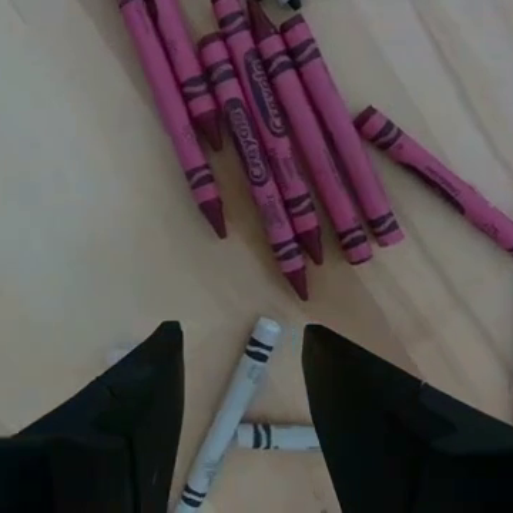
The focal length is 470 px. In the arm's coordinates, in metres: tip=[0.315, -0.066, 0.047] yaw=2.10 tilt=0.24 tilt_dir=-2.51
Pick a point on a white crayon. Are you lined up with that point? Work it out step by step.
White crayon: pixel (265, 335)
Going straight down, the gripper lands at: (240, 292)
Gap right in the image: about 0.009 m
Gap up in the image: about -0.014 m
Image right, in the arm's axes = (cos(yaw), sin(yaw)) = (cos(2.10), sin(2.10)) = (-0.505, 0.863)
Image up, in the arm's axes = (-sin(yaw), cos(yaw)) = (-0.863, -0.505)
Move = gap right * image right + gap up * image up = 0.009 * (-0.505, 0.863) + (-0.014) * (-0.863, -0.505) = (0.008, 0.015) m
Goal = tip + move = (0.315, -0.066) + (0.008, 0.015) = (0.323, -0.051) m
Length of the move = sqrt(0.008^2 + 0.015^2) = 0.017 m
Lined up (within 0.02 m)? 0.017 < 0.02, so yes
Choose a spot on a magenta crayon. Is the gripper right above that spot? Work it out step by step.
Magenta crayon: pixel (215, 54)
Going straight down, the gripper lands at: (240, 292)
Gap right in the image: about -0.009 m
Gap up in the image: about 0.077 m
Image right, in the arm's axes = (cos(yaw), sin(yaw)) = (cos(2.10), sin(2.10)) = (-0.505, 0.863)
Image up, in the arm's axes = (-sin(yaw), cos(yaw)) = (-0.863, -0.505)
Move = gap right * image right + gap up * image up = -0.009 * (-0.505, 0.863) + 0.077 * (-0.863, -0.505) = (-0.062, -0.047) m
Goal = tip + move = (0.315, -0.066) + (-0.062, -0.047) = (0.253, -0.113) m
Length of the move = sqrt((-0.062)^2 + (-0.047)^2) = 0.078 m
Lined up (within 0.02 m)? 0.078 >= 0.02, so no
